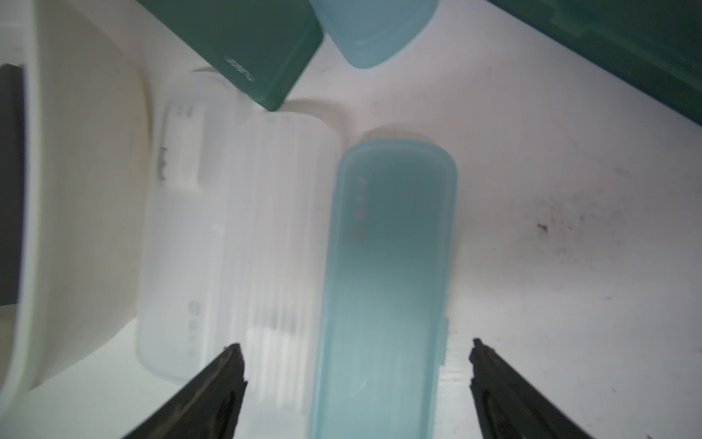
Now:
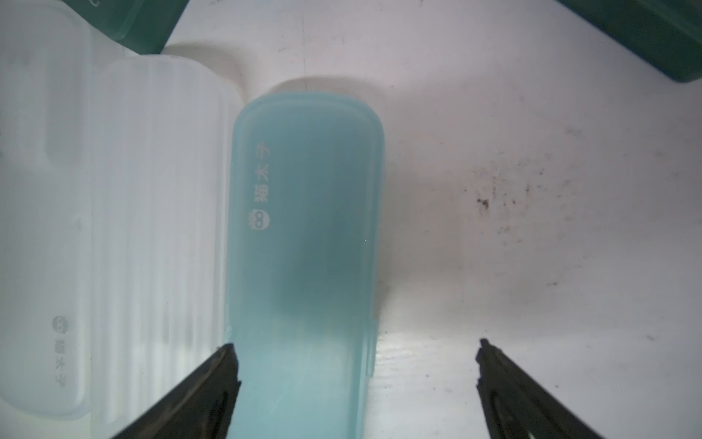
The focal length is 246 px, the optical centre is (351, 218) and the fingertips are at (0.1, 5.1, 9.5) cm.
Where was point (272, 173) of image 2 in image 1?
[367, 199]
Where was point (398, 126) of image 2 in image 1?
[469, 164]
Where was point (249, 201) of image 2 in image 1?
[347, 220]
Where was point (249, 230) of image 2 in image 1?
[346, 243]
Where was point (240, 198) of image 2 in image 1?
[340, 218]
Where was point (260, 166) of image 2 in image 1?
[359, 193]
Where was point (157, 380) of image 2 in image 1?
[265, 359]
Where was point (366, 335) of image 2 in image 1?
[439, 332]
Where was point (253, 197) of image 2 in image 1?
[351, 217]
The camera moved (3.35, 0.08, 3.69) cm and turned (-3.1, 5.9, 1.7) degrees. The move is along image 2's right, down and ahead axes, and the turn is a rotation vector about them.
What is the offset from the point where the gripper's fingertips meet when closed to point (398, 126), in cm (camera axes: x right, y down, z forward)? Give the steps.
Same point in image 1: (469, 164)
Lens distortion: small
With the camera's turn undone = (469, 164) rotated by (3.1, -5.9, -1.7) degrees = (439, 149)
Shift in x = 439 - 398 = 41 px
Pixels from centre = 439 - 351 = 88 px
Depth = (focal length * move right - pixels from centre * move ahead) / shift = (246 * 3.35 - 88 * 3.69) / 41 = (824.1 - 324.72) / 41 = 499.38 / 41 = 12.2 cm
Right of the camera ~ 2.4 cm
Down from the camera ~ -4.2 cm
From the fingertips = (right, down, depth) - fingertips = (2.4, -4.2, 12.2) - (0.1, 5.1, 9.5) = (2.3, -9.3, 2.7) cm
Between the fingers? no
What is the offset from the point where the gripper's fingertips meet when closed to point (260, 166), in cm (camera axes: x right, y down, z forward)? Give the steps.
Same point in image 1: (359, 193)
Lens distortion: small
With the camera's turn undone = (359, 193) rotated by (3.1, -5.9, -1.7) degrees = (333, 180)
Shift in x = 333 - 260 = 73 px
Pixels from centre = 333 - 351 = -18 px
Depth = (focal length * move right - pixels from centre * move ahead) / shift = (246 * 3.35 - (-18) * 3.69) / 73 = (824.1 - (-66.42)) / 73 = 890.52 / 73 = 12.2 cm
Right of the camera ~ -4.5 cm
Down from the camera ~ -2.4 cm
From the fingertips = (right, down, depth) - fingertips = (-4.5, -2.4, 12.2) - (0.1, 5.1, 9.5) = (-4.6, -7.5, 2.7) cm
Between the fingers? no
